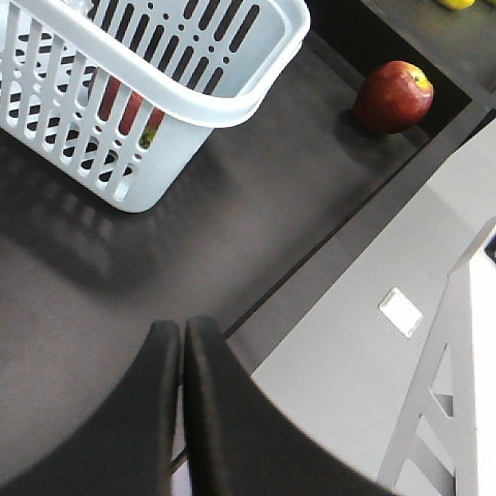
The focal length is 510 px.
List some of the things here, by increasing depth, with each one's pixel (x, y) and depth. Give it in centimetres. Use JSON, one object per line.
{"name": "red apple", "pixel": [134, 102], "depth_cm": 36.1}
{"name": "red apple", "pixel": [397, 95], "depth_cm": 56.2}

